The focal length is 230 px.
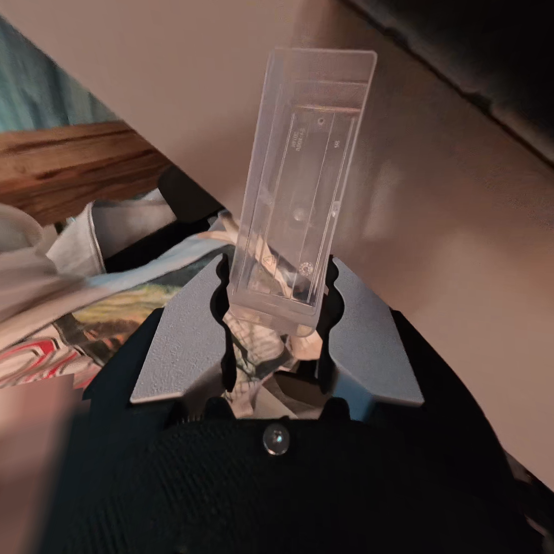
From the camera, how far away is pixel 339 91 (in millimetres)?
140

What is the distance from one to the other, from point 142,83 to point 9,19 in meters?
0.264

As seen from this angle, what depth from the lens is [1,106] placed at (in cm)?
196.8

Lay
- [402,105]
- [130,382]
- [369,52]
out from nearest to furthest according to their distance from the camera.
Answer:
[130,382] → [369,52] → [402,105]

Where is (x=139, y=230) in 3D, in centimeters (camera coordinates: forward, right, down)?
(55.1, -32.6, -11.0)

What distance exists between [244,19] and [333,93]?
0.467 ft

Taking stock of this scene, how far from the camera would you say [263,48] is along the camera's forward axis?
0.207 m

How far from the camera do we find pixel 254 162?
0.489 feet

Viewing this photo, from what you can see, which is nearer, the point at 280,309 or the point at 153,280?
the point at 280,309

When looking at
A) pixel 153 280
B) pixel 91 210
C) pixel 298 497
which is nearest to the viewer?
pixel 298 497

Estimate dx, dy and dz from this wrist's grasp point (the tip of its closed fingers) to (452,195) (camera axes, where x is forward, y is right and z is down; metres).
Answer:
(0.045, 0.149, -0.055)

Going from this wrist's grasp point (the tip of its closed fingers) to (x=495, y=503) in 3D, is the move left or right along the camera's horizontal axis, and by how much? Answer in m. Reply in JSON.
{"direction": "right", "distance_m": 0.042}

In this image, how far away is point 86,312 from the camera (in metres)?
0.280

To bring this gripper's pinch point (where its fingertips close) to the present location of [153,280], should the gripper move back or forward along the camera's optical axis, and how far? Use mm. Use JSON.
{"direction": "forward", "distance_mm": 189}

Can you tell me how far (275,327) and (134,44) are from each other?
0.360 m

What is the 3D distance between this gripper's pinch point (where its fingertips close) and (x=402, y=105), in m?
0.158

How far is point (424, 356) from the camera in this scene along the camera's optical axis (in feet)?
0.237

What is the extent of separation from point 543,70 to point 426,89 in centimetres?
8.3

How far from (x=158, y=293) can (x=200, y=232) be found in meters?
0.194

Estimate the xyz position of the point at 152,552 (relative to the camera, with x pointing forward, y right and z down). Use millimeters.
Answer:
(36, -20, 43)

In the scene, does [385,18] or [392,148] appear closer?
[385,18]

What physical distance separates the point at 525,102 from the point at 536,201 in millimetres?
97

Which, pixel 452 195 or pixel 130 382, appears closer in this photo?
pixel 130 382

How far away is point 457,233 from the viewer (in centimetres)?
21.1

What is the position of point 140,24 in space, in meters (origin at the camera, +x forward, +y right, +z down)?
(0.250, -0.147, -0.271)

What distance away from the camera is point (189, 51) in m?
0.240

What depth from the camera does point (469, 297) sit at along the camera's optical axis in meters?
0.237
